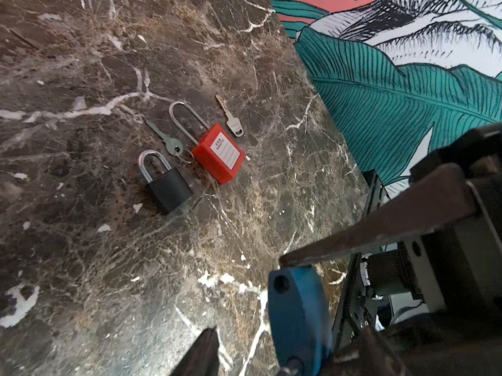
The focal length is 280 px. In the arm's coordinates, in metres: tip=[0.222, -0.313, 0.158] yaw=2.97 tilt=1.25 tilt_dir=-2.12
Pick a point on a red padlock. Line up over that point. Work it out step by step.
Red padlock: pixel (218, 153)
Where the gripper would land: (108, 366)
Gap right in the image ≈ 0.037 m
Gap up in the image ≈ 0.170 m
Image right, in the arm's axes = (cos(yaw), sin(yaw)) = (cos(2.97), sin(2.97)) = (-0.985, 0.171)
Image up, in the arm's axes = (-sin(yaw), cos(yaw)) = (-0.171, -0.985)
Move = gap right × image right + gap up × image up = 0.037 × (-0.985, 0.171) + 0.170 × (-0.171, -0.985) = (-0.066, -0.161) m
Goal = tip + move = (0.222, -0.313) + (-0.066, -0.161) = (0.156, -0.474) m
Distance to move = √((-0.066)² + (-0.161)²) = 0.174 m
Already lined up (within 0.02 m)? 0.174 ≥ 0.02, so no
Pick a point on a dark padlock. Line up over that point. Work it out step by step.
Dark padlock: pixel (168, 189)
Where the gripper would land: (108, 366)
Gap right in the image ≈ 0.002 m
Gap up in the image ≈ 0.117 m
Image right, in the arm's axes = (cos(yaw), sin(yaw)) = (cos(2.97), sin(2.97)) = (-0.985, 0.171)
Image up, in the arm's axes = (-sin(yaw), cos(yaw)) = (-0.171, -0.985)
Move = gap right × image right + gap up × image up = 0.002 × (-0.985, 0.171) + 0.117 × (-0.171, -0.985) = (-0.022, -0.115) m
Goal = tip + move = (0.222, -0.313) + (-0.022, -0.115) = (0.200, -0.428) m
Distance to move = √((-0.022)² + (-0.115)²) = 0.117 m
Already lined up (within 0.02 m)? 0.117 ≥ 0.02, so no
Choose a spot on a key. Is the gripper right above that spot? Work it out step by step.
Key: pixel (174, 146)
Where the gripper would land: (108, 366)
Gap right in the image ≈ 0.001 m
Gap up in the image ≈ 0.166 m
Image right, in the arm's axes = (cos(yaw), sin(yaw)) = (cos(2.97), sin(2.97)) = (-0.985, 0.171)
Image up, in the arm's axes = (-sin(yaw), cos(yaw)) = (-0.171, -0.985)
Move = gap right × image right + gap up × image up = 0.001 × (-0.985, 0.171) + 0.166 × (-0.171, -0.985) = (-0.029, -0.163) m
Goal = tip + move = (0.222, -0.313) + (-0.029, -0.163) = (0.193, -0.476) m
Distance to move = √((-0.029)² + (-0.163)²) = 0.166 m
Lined up (within 0.02 m)? 0.166 ≥ 0.02, so no
